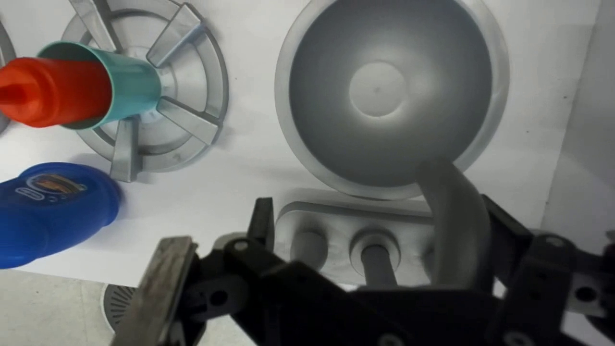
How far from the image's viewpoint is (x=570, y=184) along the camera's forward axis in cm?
25.0

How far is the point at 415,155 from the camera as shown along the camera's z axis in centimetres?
28.6

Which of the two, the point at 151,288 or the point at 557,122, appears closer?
the point at 151,288

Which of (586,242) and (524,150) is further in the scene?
(524,150)

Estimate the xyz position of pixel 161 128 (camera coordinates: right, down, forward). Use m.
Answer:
(-0.123, -0.038, 0.294)

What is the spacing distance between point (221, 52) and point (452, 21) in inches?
7.02

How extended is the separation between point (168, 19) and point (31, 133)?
0.16 metres

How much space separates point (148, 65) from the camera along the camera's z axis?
0.877 ft

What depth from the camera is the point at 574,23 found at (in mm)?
253

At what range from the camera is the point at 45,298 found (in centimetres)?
94.3

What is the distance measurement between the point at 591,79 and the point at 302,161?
211 mm

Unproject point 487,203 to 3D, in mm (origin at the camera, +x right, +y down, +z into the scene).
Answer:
(75, 12, 146)

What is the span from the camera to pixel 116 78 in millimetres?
217

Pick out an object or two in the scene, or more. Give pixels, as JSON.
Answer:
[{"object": "arched grey faucet nozzle", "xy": [454, 221]}]

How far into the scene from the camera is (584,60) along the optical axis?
0.25 m

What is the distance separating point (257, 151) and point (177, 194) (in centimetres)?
8.4

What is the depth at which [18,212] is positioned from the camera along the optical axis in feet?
0.76

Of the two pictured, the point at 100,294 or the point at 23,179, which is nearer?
the point at 23,179
